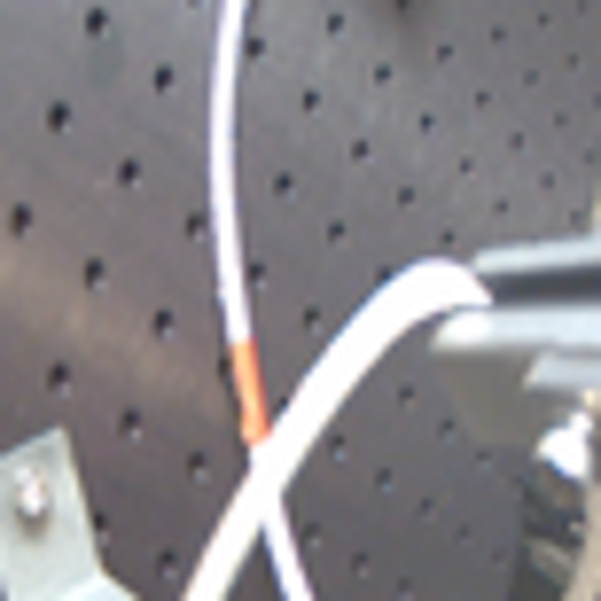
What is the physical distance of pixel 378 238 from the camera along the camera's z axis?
0.943 ft

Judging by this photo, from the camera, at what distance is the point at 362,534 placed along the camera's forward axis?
28.2 cm

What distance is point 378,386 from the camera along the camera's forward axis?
11.32 inches

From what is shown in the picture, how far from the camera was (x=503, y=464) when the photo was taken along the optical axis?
0.329 m

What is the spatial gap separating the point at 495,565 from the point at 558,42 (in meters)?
0.177

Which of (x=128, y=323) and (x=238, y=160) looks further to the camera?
(x=238, y=160)

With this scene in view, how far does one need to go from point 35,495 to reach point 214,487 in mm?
59

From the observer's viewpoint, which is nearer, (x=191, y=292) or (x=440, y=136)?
(x=191, y=292)

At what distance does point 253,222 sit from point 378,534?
0.096 m

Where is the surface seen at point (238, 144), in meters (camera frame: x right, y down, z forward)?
(-0.019, -0.036, 0.253)

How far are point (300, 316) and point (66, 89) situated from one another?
0.307ft

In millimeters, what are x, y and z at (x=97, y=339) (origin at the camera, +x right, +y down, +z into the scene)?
(-57, 8, 225)

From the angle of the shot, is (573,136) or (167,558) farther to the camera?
(573,136)

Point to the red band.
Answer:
[261,409]

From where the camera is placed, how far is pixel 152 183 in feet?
0.773

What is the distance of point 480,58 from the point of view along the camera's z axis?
321 millimetres

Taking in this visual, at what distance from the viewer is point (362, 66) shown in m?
0.284

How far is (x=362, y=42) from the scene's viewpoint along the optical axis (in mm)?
284
